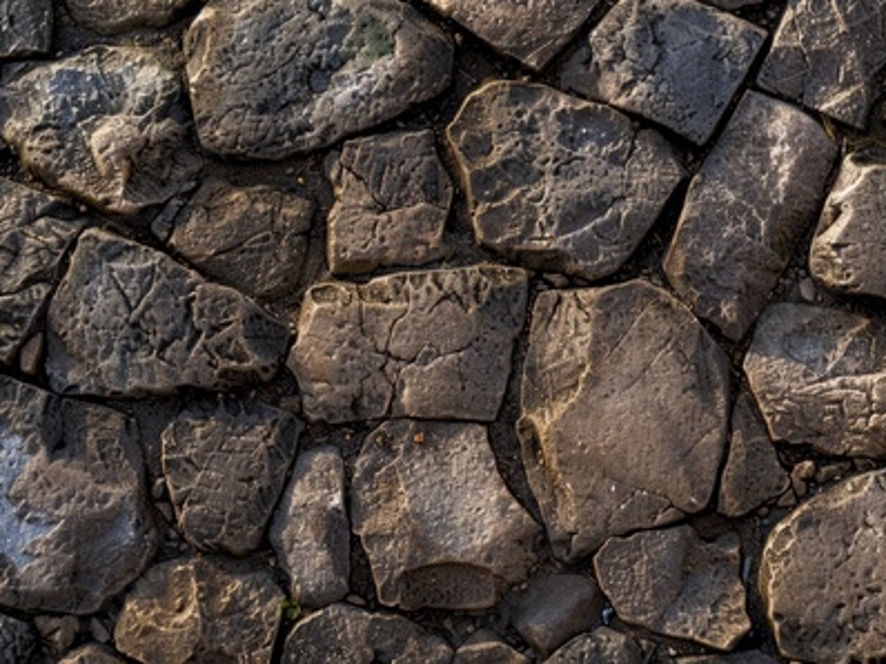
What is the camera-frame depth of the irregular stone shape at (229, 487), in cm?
287.5
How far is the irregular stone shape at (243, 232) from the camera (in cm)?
297.3
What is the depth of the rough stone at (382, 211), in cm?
294.5
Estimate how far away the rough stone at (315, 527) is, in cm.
284.0
